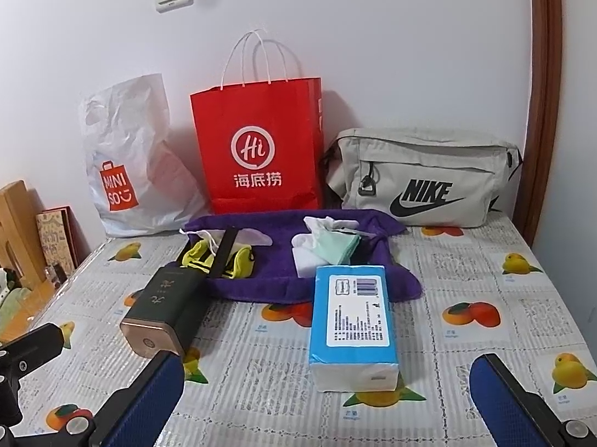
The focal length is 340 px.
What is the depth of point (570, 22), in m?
0.43
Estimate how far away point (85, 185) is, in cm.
76.8
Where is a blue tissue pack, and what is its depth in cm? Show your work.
Position in the image: (352, 348)
Endpoints: (310, 329), (393, 328)
Apparent size = sqrt((393 - 310)^2 + (329 - 328)^2) = 83 px
Real size: about 8.7 cm
Distance = focal length * real size / apparent size = 340 * 8.7 / 83 = 35.6 cm
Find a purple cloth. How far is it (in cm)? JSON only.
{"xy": [272, 281], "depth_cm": 45.5}
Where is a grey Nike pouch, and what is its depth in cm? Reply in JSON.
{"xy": [425, 177], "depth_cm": 58.4}
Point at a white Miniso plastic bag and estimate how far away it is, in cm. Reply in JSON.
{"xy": [142, 187], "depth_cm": 55.9}
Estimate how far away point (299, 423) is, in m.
0.32
